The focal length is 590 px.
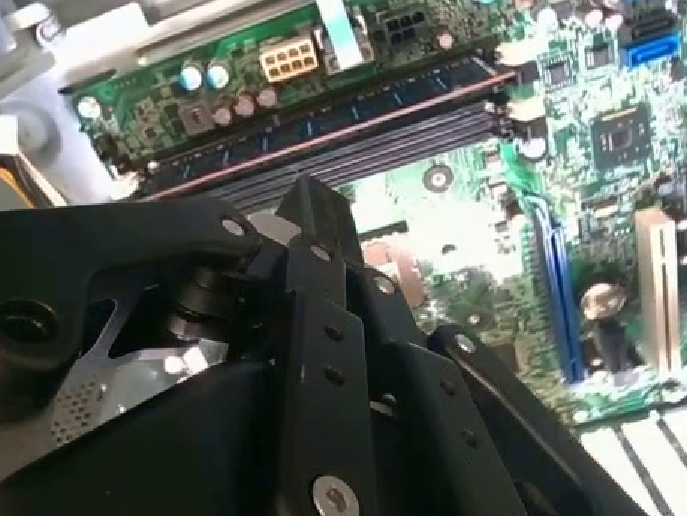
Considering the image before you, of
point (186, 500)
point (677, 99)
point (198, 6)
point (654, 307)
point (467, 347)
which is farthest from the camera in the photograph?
point (654, 307)

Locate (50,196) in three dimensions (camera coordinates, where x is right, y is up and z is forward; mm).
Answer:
(-124, 26, 240)

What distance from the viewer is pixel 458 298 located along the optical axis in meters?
0.275

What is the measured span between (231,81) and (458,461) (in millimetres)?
172

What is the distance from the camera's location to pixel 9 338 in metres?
0.063

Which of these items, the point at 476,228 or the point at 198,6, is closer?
the point at 198,6

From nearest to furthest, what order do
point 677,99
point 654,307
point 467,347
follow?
1. point 467,347
2. point 677,99
3. point 654,307

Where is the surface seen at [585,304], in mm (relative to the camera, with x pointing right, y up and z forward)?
(108, -20, 275)

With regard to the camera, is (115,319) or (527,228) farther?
(527,228)

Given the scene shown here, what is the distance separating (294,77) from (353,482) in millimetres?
165

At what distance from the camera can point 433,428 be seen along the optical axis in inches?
3.28

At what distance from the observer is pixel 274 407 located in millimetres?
76

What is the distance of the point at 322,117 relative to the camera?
0.204 metres

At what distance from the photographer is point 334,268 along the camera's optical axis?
119mm

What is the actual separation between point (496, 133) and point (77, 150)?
16.8 centimetres

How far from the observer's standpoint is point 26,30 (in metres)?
0.199

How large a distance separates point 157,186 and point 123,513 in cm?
16.2

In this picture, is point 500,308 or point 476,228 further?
point 500,308

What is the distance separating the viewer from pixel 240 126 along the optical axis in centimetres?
21.6

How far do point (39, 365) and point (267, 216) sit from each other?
7.4 cm

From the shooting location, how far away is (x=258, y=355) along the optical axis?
0.096 meters

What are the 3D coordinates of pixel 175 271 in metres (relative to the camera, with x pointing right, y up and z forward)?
(-0.029, -0.002, 0.102)

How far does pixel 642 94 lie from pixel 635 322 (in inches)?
4.37
